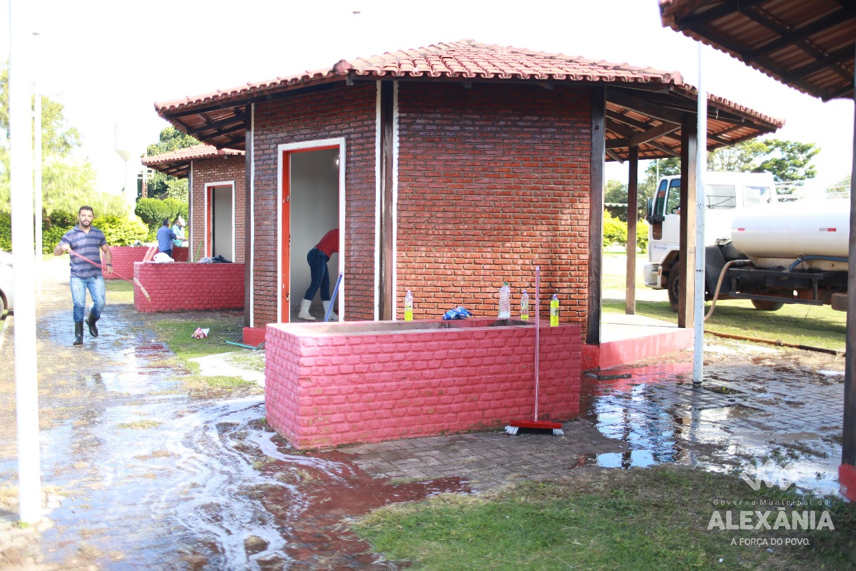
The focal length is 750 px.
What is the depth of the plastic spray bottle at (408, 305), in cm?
901.6
